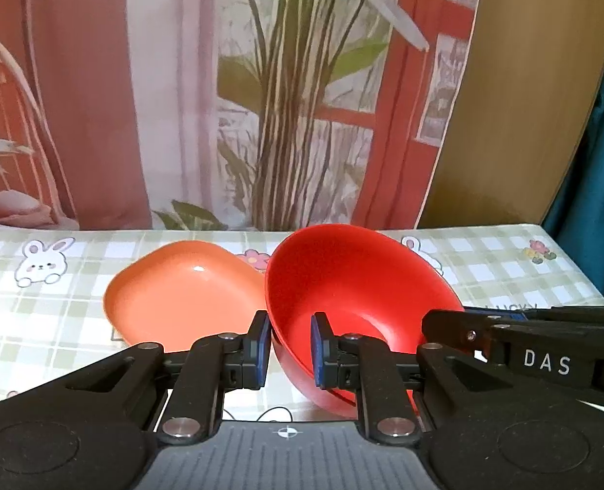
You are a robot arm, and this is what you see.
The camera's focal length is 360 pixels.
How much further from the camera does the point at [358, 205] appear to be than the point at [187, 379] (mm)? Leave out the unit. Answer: 404
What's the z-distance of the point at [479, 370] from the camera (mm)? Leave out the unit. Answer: 79
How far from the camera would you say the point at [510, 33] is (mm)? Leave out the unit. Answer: 347
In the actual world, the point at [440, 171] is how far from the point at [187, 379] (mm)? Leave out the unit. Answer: 462
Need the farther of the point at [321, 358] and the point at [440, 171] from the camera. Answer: point at [440, 171]
